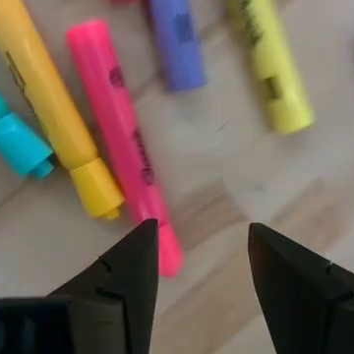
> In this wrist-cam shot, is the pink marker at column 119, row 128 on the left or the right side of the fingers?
Left
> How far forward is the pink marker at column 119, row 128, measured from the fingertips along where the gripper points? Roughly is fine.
0.04 m
